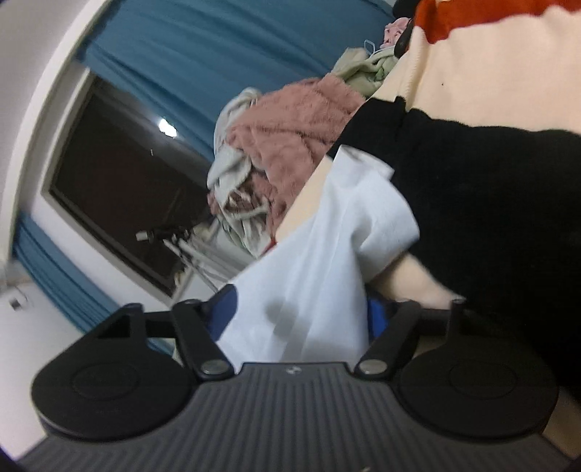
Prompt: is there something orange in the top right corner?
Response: Yes, there is.

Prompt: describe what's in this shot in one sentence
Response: A tilted indoor view with a black gripper along the bottom edge, a pale cloth just beyond it, piled fabrics behind and blue drapes in the background.

Prompt: camera to the blue curtains near (217, 47) distance pls
Response: approximately 1.26 m

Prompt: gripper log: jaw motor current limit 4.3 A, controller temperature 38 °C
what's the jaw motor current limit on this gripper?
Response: 4.3 A

Prompt: I want to know how far pixel (119, 116) is from the camera.
Response: approximately 1.49 m

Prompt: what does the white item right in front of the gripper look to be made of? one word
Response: Fabric

